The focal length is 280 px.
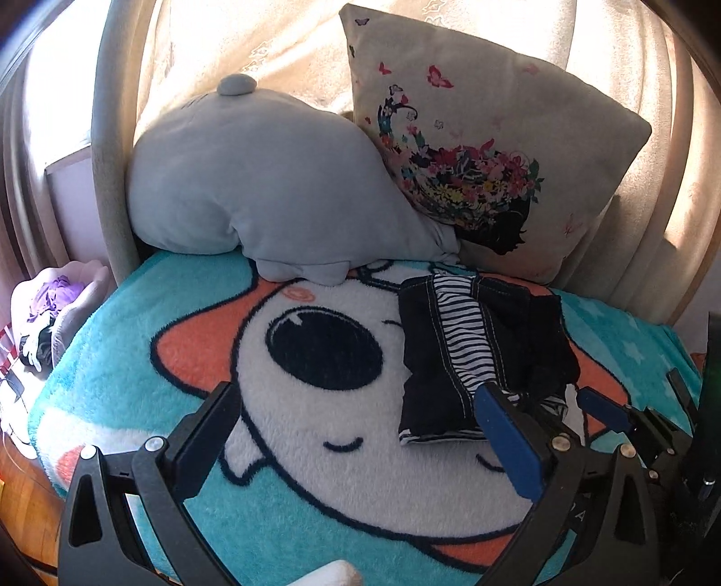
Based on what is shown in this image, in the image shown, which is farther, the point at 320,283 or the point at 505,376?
the point at 320,283

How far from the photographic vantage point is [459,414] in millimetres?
156

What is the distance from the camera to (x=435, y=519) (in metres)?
0.135

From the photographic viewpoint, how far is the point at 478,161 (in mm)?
235

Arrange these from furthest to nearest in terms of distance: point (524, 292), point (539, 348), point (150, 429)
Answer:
point (524, 292), point (539, 348), point (150, 429)

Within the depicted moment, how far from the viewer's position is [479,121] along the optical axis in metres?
0.203

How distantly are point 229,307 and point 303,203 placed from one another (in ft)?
0.418

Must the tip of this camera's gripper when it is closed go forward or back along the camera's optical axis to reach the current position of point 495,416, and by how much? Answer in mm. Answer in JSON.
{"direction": "back", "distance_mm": 44}

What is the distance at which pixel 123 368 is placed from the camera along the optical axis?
176mm

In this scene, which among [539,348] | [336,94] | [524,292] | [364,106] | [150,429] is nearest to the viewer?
[150,429]

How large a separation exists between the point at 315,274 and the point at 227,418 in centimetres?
22.4

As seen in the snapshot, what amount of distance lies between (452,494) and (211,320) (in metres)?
0.253

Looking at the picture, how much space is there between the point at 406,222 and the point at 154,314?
298mm

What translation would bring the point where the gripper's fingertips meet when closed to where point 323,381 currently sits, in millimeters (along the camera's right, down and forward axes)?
(-27, 26, 81)

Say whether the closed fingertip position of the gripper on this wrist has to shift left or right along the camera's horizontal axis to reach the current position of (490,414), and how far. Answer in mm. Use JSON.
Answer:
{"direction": "right", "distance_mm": 51}

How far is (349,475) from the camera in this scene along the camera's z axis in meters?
0.156

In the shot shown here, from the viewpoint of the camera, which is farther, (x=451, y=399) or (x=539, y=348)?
(x=539, y=348)

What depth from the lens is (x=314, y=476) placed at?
0.153 metres

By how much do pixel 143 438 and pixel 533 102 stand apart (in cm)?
44.3

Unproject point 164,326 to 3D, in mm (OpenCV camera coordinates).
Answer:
(-188, 23, 221)

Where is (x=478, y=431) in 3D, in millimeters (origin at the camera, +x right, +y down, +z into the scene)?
(81, 86, 160)

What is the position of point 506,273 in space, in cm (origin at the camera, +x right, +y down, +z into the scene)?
(21.6, -4.4, 36.2)

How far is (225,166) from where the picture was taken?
0.754 feet

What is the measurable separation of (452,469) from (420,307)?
0.138 meters

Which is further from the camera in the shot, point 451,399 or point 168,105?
point 168,105

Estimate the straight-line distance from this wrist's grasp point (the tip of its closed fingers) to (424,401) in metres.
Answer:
0.066

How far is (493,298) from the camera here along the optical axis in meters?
0.228
